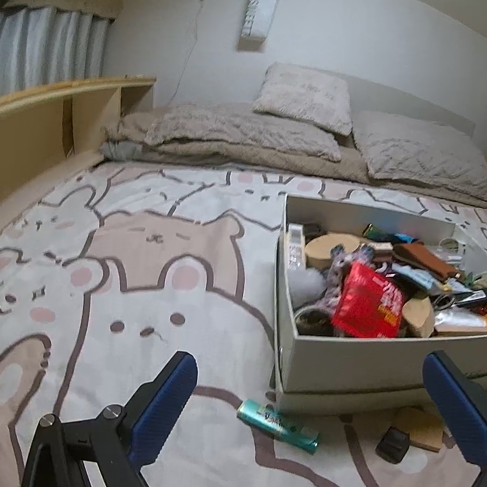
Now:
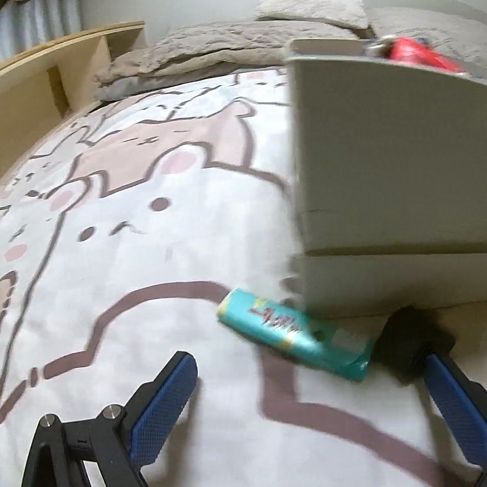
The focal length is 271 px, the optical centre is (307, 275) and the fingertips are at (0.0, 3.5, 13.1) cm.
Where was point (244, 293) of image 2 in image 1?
[252, 403]
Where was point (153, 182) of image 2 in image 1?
[167, 292]
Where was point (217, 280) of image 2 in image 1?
[227, 388]
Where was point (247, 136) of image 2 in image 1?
[239, 264]
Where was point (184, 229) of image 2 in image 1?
[200, 348]
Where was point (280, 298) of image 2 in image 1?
[265, 403]
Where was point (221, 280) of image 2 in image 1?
[230, 389]
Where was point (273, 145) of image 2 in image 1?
[259, 279]
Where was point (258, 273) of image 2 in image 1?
[252, 388]
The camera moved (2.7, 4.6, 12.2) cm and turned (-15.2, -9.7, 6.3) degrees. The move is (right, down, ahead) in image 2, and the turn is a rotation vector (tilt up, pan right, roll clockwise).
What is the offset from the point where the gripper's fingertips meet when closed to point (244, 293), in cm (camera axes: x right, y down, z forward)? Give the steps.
In image 1: (252, 403)
Lens distortion: too large to triangulate
Depth by eye ≈ 14.0 cm
Right of the camera = (x - centre x) · depth / focal length = (244 - 307) · 14.0 / 271 = -3.3 cm
Down from the camera = (y - centre y) · depth / focal length = (293 - 275) · 14.0 / 271 = 0.9 cm
From the fingertips = (right, down, depth) - fingertips = (-3.3, 0.9, 14.0) - (0.0, 3.5, 13.1) = (-3.3, -2.6, 0.9) cm
Is that point where the fingertips would close? no
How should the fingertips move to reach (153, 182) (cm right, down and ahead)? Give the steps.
In image 1: (167, 292)
Lens distortion: too large to triangulate
Depth by eye ≈ 23.5 cm
Right of the camera ≈ -15.9 cm
Down from the camera ≈ -9.7 cm
From the fingertips = (right, down, depth) - fingertips = (-15.9, -9.7, 23.5) - (0.0, 3.5, 13.1) = (-15.9, -13.2, 10.4) cm
Is that point where the fingertips would close? no
